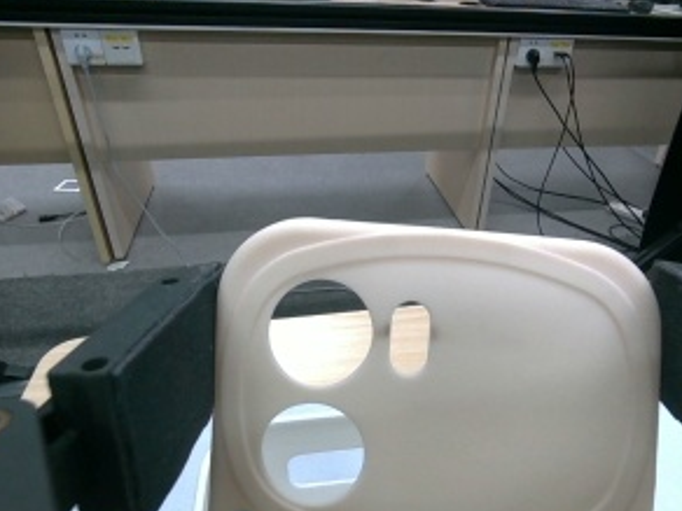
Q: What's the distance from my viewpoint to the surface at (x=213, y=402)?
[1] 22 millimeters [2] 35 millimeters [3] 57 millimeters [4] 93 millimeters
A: 4
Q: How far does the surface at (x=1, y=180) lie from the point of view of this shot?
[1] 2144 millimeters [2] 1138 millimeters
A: 1
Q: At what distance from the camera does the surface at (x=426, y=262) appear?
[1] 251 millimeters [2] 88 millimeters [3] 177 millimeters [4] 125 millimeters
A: 2
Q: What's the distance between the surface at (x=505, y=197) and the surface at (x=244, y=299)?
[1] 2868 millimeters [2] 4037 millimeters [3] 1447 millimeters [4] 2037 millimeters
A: 4
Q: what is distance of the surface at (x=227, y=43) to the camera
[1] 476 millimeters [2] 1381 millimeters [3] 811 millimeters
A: 2
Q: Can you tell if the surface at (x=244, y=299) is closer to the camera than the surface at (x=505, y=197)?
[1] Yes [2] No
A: 1
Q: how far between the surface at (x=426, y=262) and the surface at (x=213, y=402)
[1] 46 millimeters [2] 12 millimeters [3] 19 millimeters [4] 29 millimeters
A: 1
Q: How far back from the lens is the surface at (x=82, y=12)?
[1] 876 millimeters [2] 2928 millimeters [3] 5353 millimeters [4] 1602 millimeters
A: 1
